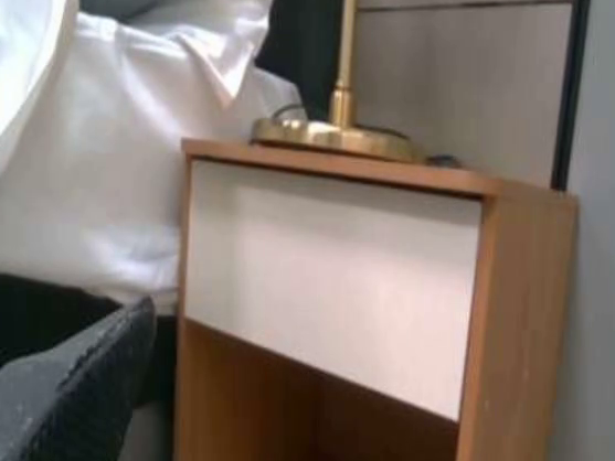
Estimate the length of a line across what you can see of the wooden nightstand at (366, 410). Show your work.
Physical size ~ 50.3 cm
Opposite edges: (178, 390), (549, 430)
Apparent size = sqrt((549 - 178)**2 + (430 - 390)**2) = 373 px
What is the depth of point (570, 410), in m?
0.733
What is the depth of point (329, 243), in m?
0.551
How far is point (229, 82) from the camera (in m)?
0.702
